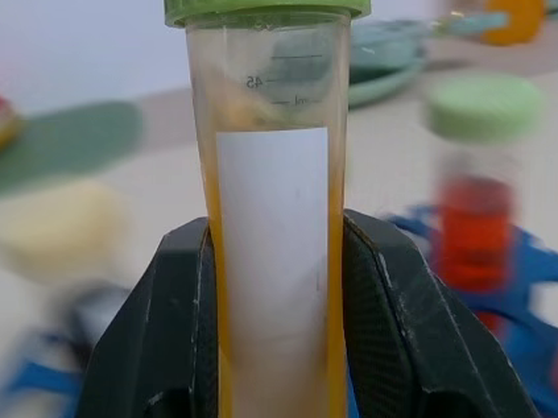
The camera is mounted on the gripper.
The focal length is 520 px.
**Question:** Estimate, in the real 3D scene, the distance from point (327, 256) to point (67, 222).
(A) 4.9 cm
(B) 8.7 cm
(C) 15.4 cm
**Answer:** (B)

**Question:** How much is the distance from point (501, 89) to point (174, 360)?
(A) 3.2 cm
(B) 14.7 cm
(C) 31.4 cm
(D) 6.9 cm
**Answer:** (B)

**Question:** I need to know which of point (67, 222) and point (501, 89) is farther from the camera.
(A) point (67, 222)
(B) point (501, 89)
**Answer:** (B)

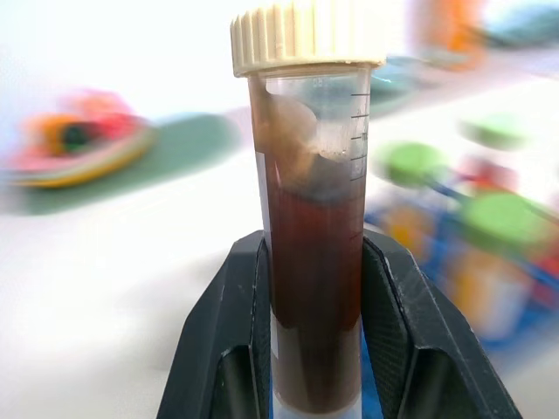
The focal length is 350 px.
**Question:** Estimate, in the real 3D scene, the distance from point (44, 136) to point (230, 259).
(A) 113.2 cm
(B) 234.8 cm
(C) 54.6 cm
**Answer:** (C)

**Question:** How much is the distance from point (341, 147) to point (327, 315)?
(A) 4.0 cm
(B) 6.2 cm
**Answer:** (A)

